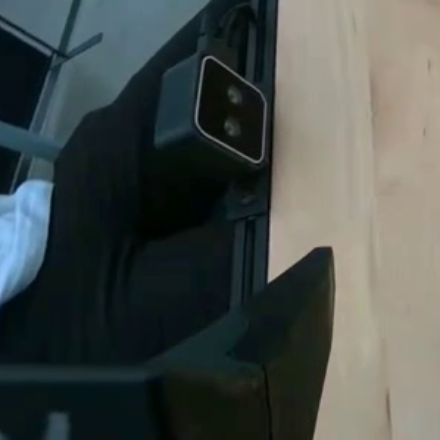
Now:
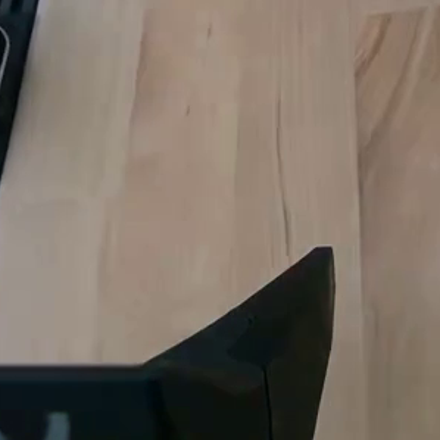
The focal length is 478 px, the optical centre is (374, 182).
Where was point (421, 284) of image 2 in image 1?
out of view
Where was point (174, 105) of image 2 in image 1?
[410, 131]
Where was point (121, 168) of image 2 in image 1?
[373, 190]
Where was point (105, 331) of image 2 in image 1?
[387, 329]
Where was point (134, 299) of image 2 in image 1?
[409, 299]
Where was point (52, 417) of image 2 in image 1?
on the gripper
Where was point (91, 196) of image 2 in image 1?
[351, 216]
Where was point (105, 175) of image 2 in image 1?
[360, 198]
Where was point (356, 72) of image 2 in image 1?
out of view
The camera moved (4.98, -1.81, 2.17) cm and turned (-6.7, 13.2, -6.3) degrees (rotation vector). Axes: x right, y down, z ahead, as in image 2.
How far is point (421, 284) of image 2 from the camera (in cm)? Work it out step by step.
Same point in image 1: out of view, so can't triangulate
Estimated depth ≈ 14.9 cm
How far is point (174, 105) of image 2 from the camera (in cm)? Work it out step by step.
Same point in image 1: (410, 131)
Lens distortion: small
Corrected for the turn = (410, 131) rotated by (6.7, -13.2, 6.3) degrees = (308, 71)
Disparity in x = 308 − 174 = 134 px
Pixels from centre = 308 − 374 = -66 px
Depth = (focal length × move right − pixels from centre × move ahead) / disparity = (478 × 4.98 − (-66) × 2.17) / 134 = (2380.44 − (-143.22)) / 134 = 2523.66 / 134 = 18.8 cm
